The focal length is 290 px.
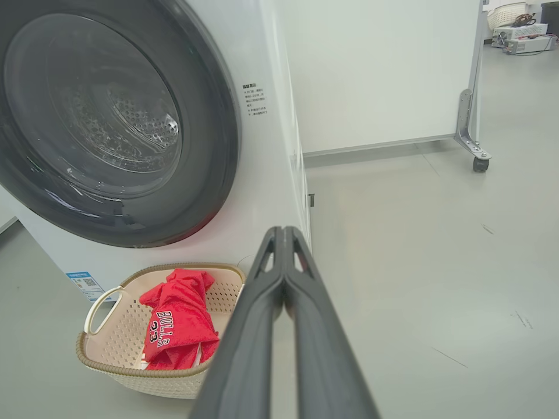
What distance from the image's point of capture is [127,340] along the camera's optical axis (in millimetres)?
537

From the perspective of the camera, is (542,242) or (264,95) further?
(542,242)

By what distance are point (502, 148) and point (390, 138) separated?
1.350 feet

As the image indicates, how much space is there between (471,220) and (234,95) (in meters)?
0.69

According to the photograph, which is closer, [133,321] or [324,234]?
[133,321]

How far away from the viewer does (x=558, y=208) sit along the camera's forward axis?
0.73 m

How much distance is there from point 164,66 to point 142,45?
36 mm

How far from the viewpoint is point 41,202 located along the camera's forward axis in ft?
1.64

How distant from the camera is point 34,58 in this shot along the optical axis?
1.385 ft

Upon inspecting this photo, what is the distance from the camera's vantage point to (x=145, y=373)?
405mm

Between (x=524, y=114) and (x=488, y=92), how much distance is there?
0.40 m

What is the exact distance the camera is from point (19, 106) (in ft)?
1.50

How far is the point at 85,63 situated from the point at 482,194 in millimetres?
991

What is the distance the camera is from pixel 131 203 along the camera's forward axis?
50.8cm

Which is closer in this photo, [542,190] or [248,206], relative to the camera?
[248,206]

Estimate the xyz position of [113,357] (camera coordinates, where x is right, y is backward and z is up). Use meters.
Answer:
(-0.308, -0.494, -0.274)

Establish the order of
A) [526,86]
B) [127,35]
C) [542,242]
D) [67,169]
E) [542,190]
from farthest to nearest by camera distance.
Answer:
1. [526,86]
2. [542,190]
3. [542,242]
4. [67,169]
5. [127,35]

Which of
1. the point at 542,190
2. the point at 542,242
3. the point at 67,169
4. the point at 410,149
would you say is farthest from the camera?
the point at 410,149

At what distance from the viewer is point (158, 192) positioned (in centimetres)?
49.3

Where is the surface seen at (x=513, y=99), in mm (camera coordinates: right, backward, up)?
(1170, -1453, 549)

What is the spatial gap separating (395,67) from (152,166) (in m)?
0.83

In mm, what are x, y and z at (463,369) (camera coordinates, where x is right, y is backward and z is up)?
(305, -450, -264)

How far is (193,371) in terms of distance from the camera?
39.7cm
